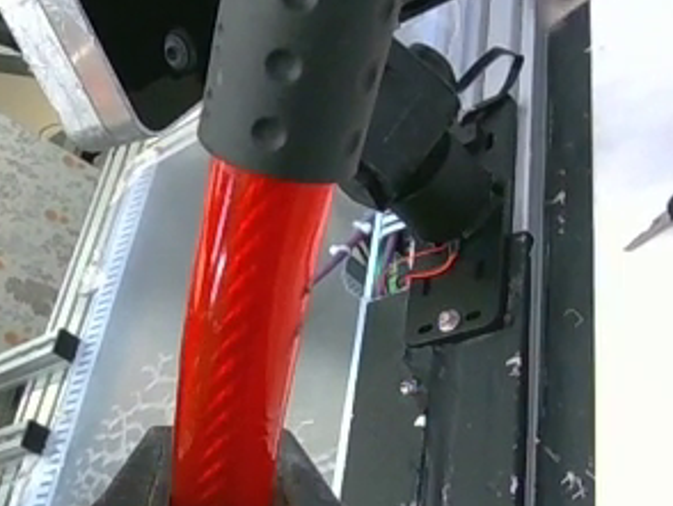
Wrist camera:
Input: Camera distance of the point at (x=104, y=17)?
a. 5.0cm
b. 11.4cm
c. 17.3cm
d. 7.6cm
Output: c. 17.3cm
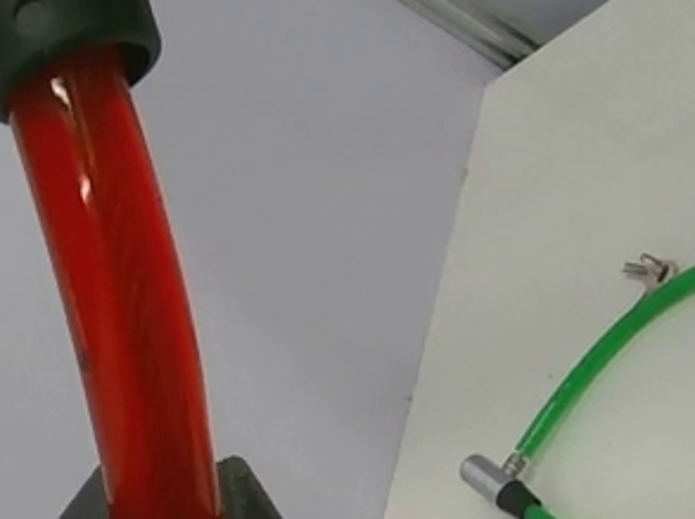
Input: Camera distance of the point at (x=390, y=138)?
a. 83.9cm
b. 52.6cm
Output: a. 83.9cm
